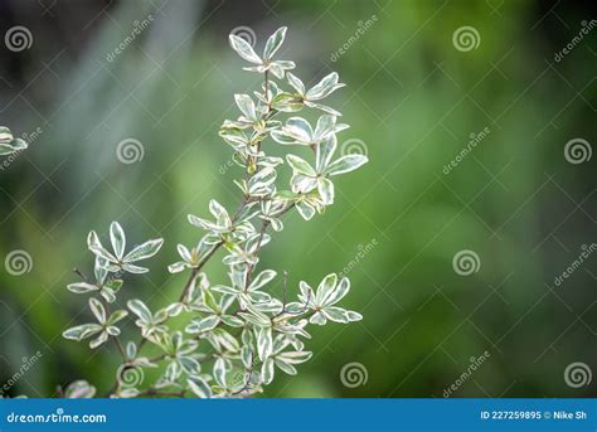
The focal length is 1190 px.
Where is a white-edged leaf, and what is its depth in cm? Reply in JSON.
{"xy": [144, 251], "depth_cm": 78.9}
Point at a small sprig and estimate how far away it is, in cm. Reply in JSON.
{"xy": [251, 292], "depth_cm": 78.9}
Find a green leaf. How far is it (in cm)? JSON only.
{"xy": [346, 164], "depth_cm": 77.4}
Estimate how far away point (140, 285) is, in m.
0.929
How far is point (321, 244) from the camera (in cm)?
92.4
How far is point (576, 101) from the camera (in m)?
0.945
